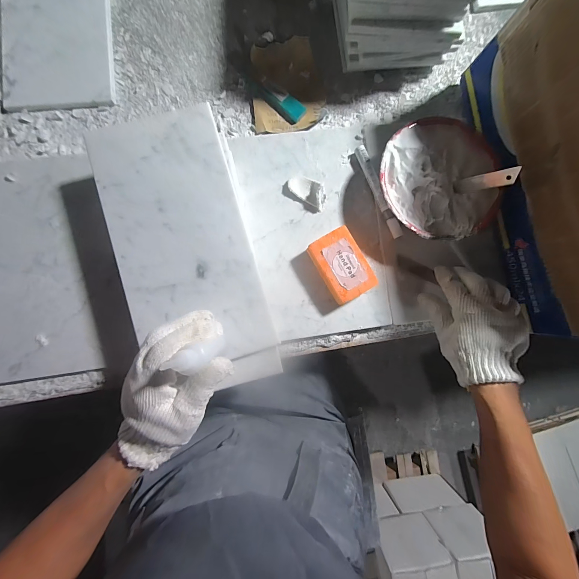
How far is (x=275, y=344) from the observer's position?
0.307m

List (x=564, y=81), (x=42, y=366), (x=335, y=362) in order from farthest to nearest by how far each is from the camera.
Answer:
(x=335, y=362) → (x=42, y=366) → (x=564, y=81)

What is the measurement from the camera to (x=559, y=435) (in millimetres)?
962

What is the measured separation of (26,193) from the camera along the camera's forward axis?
0.370m

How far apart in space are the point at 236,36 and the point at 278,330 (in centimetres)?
46.6

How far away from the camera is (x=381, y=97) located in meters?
0.424

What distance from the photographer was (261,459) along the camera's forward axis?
346 mm

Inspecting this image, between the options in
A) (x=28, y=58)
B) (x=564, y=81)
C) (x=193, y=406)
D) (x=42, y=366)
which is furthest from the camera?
(x=28, y=58)

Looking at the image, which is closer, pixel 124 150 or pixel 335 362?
pixel 124 150

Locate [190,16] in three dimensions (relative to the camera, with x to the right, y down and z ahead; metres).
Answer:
(-0.157, -0.436, 0.421)

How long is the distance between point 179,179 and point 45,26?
1.201 ft

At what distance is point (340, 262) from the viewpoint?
0.351m

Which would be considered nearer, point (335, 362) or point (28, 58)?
point (28, 58)

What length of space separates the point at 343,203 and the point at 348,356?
895mm

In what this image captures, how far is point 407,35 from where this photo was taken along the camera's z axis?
1.196 ft

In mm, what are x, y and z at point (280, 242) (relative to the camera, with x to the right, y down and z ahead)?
(-13, -69, 382)

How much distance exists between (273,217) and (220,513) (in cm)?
34.1

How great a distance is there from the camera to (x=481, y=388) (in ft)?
0.975

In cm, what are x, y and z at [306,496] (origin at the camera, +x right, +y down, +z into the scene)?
(2.0, 24.2, 30.8)

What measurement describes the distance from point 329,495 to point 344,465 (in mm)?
57

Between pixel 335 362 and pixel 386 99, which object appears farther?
pixel 335 362

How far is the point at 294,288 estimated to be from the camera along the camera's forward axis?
0.377 metres

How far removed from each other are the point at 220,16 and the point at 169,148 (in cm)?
29.0
